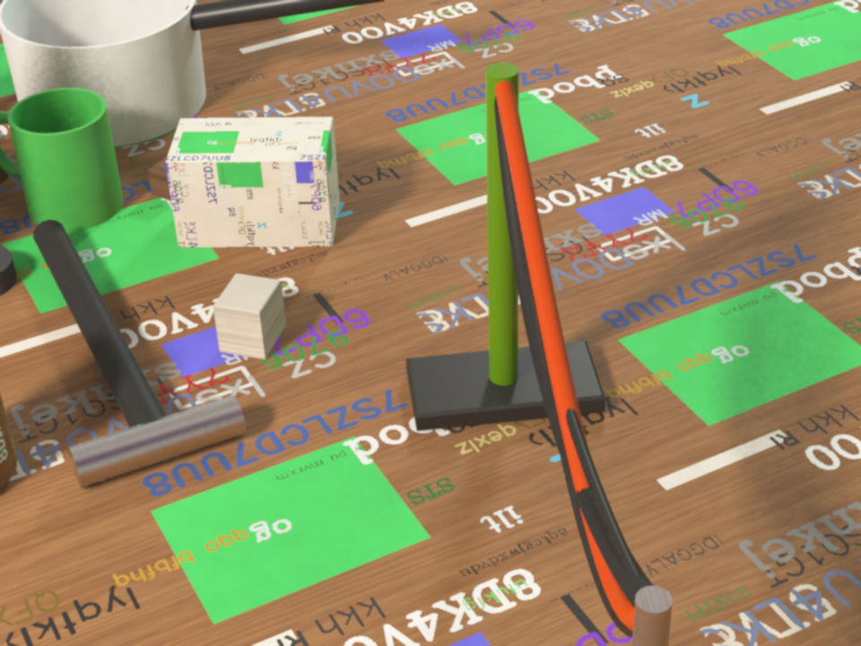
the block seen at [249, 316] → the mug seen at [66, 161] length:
23.2 cm
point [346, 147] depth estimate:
130.5 cm
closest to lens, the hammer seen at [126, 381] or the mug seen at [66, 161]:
The hammer
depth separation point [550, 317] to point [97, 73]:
47.9 cm
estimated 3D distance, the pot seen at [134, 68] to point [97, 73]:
3.0 cm
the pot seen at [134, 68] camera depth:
128.3 cm
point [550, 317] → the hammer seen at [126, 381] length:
34.8 cm
